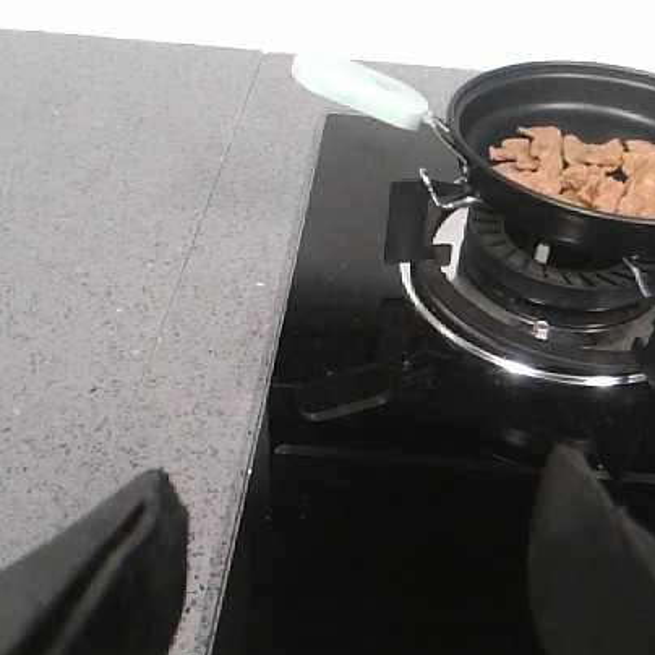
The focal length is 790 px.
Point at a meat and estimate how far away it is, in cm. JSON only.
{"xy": [637, 177], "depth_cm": 39.2}
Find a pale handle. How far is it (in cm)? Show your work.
Location: (360, 88)
Endpoints: (294, 60), (425, 115)
Apparent size = √((425 − 294)² + (115 − 60)²) = 142 px
True size ≈ 6.4 cm
Distance from the camera = focal length × true size / apparent size = 790 × 6.4 / 142 = 35.6 cm
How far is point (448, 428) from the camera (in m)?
0.361
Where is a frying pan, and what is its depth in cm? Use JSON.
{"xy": [597, 104], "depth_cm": 45.8}
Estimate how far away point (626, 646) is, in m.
0.091
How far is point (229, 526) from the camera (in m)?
0.322
